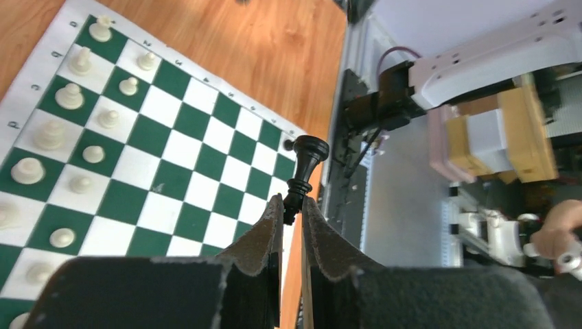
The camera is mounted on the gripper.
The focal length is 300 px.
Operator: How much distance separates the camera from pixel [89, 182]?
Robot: Roughly 267 mm.
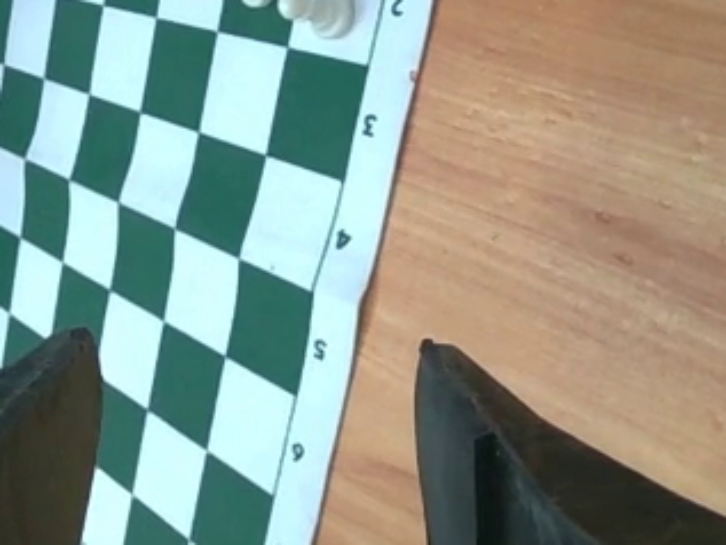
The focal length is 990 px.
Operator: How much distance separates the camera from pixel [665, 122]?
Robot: Roughly 245 mm.
